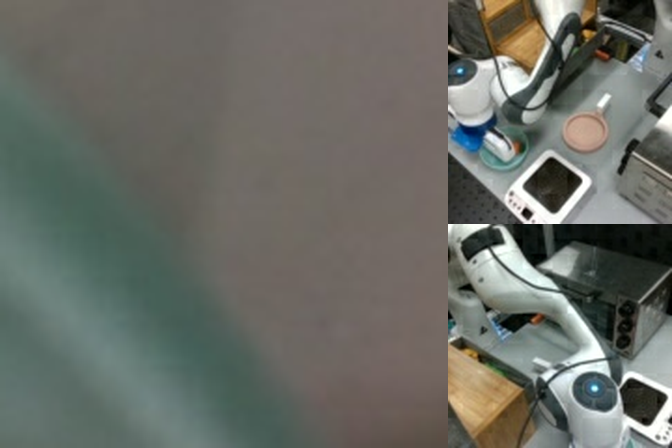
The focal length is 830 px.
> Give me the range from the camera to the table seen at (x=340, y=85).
Roughly 69 millimetres
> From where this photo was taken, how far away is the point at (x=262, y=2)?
Roughly 67 millimetres
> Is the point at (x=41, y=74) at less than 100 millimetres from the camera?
Yep
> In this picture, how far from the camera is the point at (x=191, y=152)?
Roughly 71 millimetres
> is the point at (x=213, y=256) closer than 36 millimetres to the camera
Nope
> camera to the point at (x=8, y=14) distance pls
Roughly 67 millimetres
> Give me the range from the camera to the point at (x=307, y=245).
Roughly 73 millimetres
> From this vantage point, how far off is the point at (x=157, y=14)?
Roughly 67 millimetres
